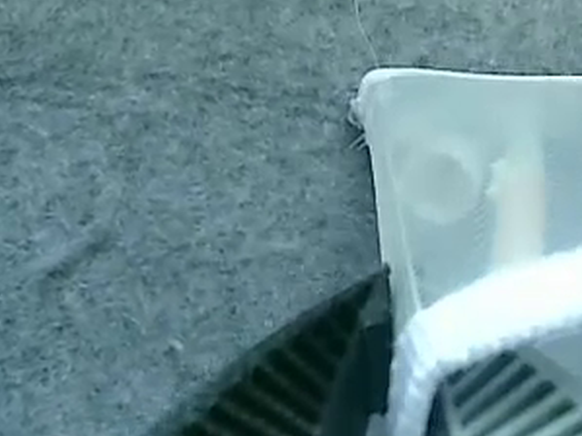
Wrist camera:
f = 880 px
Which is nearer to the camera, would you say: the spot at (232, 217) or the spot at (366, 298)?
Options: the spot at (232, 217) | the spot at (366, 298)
the spot at (366, 298)
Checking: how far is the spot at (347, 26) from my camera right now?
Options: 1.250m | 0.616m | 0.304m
0.304m
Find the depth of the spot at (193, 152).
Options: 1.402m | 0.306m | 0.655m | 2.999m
0.306m
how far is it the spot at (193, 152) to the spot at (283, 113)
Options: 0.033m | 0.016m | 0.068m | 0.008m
0.033m
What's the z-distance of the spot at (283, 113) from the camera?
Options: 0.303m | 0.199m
0.303m
